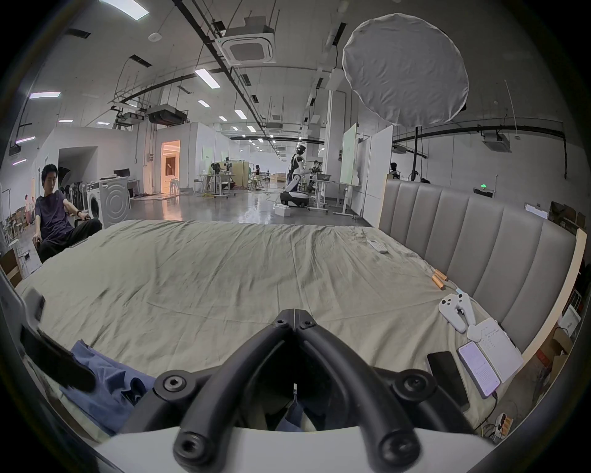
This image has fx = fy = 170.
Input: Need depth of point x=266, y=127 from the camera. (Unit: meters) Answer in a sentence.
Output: Point x=266, y=127 appears at a camera distance of 6.73 metres.
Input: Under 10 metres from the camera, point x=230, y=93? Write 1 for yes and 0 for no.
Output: 1
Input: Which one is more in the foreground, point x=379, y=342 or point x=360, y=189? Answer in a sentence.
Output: Between point x=379, y=342 and point x=360, y=189, the one that comes first in depth is point x=379, y=342.
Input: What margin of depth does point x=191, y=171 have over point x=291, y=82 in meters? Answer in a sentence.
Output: Along the optical axis, point x=191, y=171 is offset behind point x=291, y=82 by 1.00 metres.
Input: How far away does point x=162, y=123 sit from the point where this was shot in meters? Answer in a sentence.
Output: Seen from the camera, point x=162, y=123 lies at a depth of 4.64 metres.
